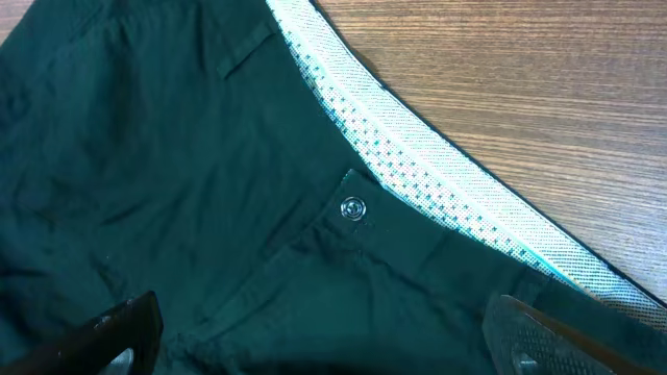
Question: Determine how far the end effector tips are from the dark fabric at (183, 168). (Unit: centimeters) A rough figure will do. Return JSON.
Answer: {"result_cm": 20}

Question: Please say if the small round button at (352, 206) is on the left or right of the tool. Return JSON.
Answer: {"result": "right"}

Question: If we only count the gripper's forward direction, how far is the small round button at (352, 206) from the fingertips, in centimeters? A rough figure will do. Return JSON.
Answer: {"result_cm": 12}

